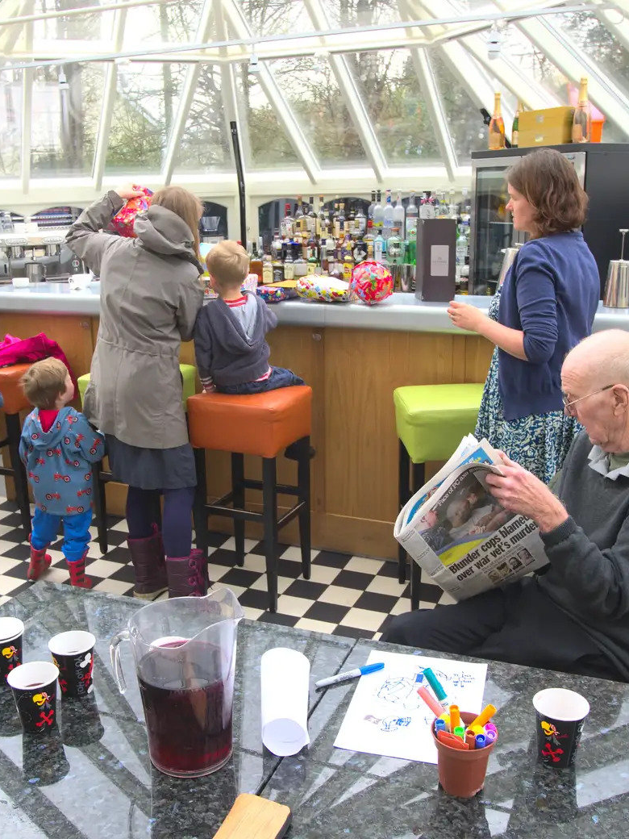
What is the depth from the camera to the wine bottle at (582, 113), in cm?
454.7
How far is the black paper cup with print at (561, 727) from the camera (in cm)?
139.8
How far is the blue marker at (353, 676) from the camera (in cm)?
169.4
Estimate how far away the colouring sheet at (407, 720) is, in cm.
160.0
